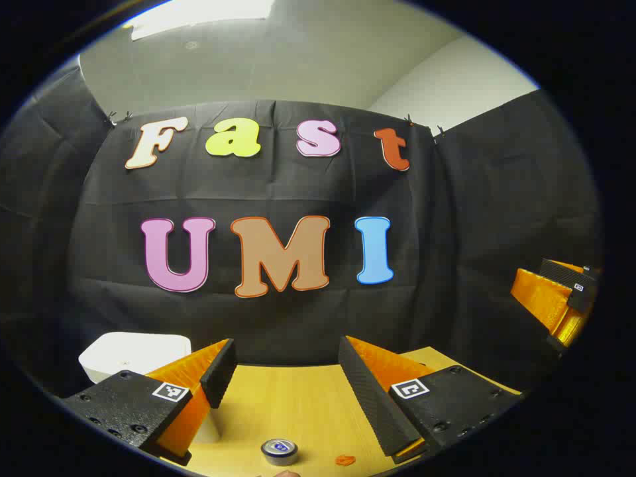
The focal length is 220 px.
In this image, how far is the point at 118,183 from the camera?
21.42 inches

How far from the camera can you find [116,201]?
0.536m

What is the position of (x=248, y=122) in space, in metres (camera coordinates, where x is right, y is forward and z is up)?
(-0.271, 0.722, 0.562)

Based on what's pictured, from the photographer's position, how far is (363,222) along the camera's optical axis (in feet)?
2.366

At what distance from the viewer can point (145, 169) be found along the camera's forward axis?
587 mm

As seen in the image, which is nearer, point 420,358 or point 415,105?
point 420,358

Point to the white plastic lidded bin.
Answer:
(134, 354)

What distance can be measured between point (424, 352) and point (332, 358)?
372mm

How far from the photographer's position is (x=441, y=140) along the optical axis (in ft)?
2.628

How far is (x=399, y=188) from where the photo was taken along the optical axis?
0.764 metres

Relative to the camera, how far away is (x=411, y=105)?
119.6 cm

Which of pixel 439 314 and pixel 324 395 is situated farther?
pixel 439 314

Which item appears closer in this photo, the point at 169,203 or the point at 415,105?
the point at 169,203

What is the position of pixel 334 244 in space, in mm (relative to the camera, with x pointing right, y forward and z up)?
(58, 712, -22)

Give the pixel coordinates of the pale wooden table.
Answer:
[294, 403]

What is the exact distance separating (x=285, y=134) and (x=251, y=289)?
68.5cm

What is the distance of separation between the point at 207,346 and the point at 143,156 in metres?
0.917

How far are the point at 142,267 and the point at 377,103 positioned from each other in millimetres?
2384

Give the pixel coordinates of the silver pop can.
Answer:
(279, 451)

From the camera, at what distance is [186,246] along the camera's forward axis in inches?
23.81
